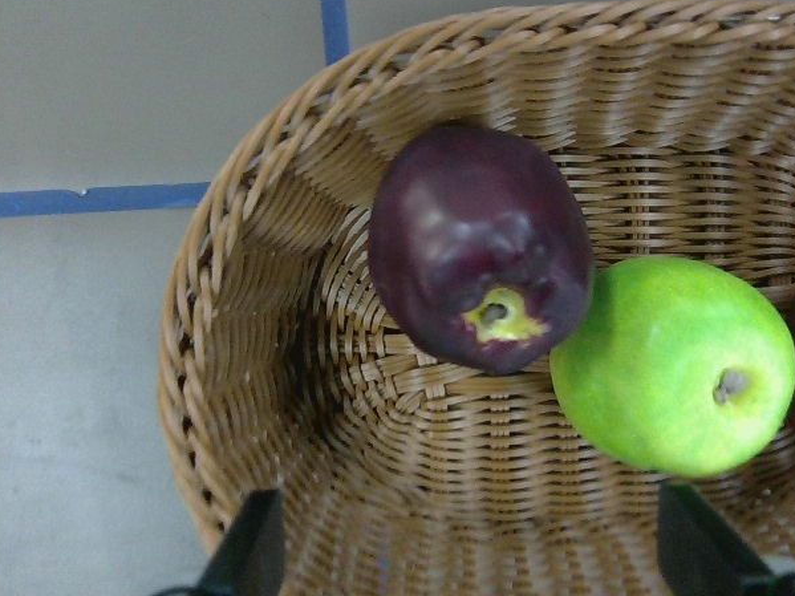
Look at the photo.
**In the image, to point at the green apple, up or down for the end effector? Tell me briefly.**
Up from the camera's view.

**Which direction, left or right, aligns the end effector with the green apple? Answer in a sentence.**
For the green apple, it's right.

